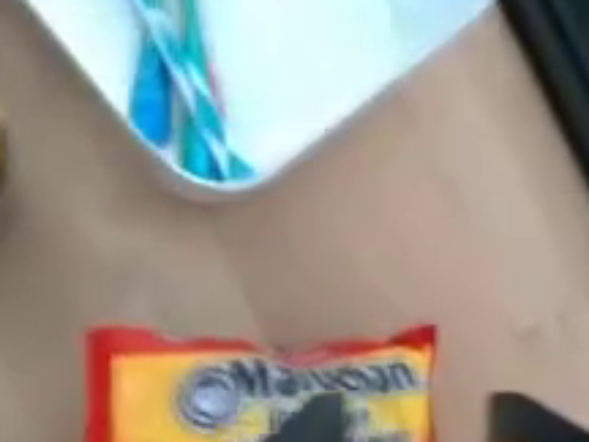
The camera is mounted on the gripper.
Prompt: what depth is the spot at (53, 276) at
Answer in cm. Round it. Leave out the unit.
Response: 34

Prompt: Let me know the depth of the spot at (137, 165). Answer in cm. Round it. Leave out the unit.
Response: 36

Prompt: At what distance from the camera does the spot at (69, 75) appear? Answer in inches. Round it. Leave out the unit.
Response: 14

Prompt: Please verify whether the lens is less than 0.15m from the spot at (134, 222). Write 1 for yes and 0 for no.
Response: 0

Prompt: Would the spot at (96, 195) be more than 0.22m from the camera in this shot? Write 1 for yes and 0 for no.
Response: 1

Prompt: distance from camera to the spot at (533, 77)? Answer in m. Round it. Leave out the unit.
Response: 0.39

